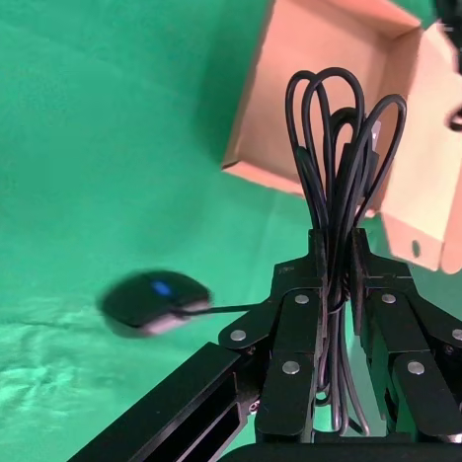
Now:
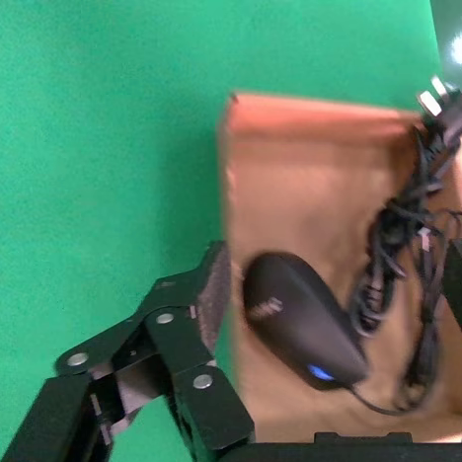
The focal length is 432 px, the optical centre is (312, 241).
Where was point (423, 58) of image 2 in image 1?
out of view
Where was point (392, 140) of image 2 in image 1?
[388, 28]
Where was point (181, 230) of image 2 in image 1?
[235, 32]
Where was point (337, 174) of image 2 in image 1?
[343, 36]
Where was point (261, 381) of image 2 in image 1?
[257, 141]
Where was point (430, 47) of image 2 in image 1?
out of view
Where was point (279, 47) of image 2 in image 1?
out of view
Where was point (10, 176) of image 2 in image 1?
out of view
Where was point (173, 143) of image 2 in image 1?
out of view
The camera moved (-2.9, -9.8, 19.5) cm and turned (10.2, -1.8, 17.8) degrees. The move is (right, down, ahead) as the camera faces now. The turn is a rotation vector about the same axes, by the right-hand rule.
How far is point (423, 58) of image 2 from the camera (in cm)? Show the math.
Same point in image 1: out of view, so can't triangulate
Depth by eye: about 42.1 cm
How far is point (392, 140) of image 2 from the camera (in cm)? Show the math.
Same point in image 1: (388, 28)
Lens distortion: small
Corrected for the turn = (388, 28) rotated by (-10.2, 1.8, -17.8) degrees = (343, 101)
Disparity in x = 343 - 392 = -49 px
Pixels from centre = 343 - 312 = 31 px
Depth = (focal length * move right - pixels from centre * move ahead) / disparity = (432 * (-2.9) - 31 * 19.5) / (-49) = (-1252.8 - 604.5) / (-49) = -1857.3 / (-49) = 37.9 cm
